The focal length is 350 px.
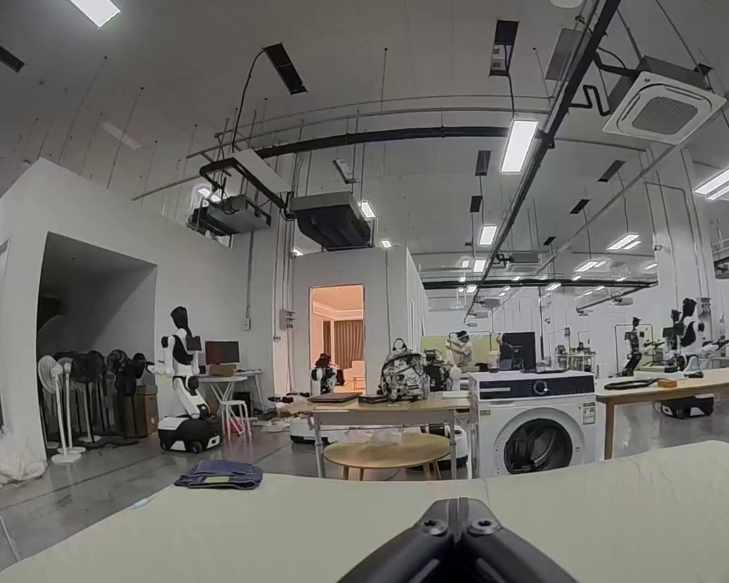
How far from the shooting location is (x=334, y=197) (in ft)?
18.438

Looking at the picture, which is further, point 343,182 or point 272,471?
point 343,182

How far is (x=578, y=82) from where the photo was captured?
2.699 meters

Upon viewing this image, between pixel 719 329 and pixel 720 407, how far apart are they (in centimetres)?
239.2

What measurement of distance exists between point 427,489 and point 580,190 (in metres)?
9.245

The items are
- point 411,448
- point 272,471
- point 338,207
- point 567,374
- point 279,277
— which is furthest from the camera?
point 279,277

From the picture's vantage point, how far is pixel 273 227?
6.684 meters

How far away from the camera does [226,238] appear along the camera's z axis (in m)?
6.806

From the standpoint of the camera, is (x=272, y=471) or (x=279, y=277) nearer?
(x=272, y=471)

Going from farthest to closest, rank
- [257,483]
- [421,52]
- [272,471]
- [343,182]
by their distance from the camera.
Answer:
[343,182]
[421,52]
[272,471]
[257,483]

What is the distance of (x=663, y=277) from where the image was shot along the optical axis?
5.100 meters

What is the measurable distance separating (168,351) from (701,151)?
975.7 cm

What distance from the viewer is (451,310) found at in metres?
8.397

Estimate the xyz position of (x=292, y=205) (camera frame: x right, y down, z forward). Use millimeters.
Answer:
(-1242, -1447, 5747)

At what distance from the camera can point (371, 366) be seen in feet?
21.307

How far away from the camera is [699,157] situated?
472.5 centimetres

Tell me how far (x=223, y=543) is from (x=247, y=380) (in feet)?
18.569

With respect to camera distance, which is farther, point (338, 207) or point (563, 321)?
point (563, 321)

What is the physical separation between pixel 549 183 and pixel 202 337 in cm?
832.6

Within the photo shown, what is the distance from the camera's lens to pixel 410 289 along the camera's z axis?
710.4 centimetres

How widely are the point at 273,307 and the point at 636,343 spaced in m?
6.912

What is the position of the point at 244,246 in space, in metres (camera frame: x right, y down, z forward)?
(-2.386, -0.921, 6.696)

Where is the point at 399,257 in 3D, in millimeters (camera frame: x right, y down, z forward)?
(679, -677, 6851)
